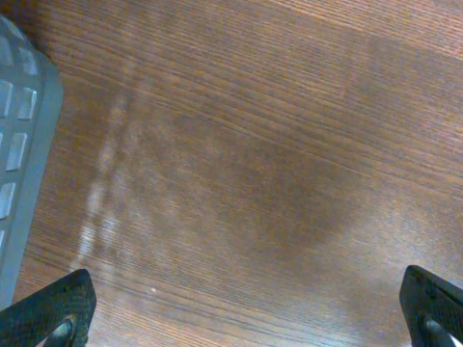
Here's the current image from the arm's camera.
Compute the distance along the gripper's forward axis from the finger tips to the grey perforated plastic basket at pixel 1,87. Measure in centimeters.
About 11.7 centimeters, forward only.
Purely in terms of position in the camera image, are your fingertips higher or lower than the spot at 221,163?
In the camera image, the fingertips appear lower than the spot at 221,163.
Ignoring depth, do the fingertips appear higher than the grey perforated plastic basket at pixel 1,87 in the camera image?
No.
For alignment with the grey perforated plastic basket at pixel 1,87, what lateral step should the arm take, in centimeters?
For the grey perforated plastic basket at pixel 1,87: 14.7 centimeters to the left.
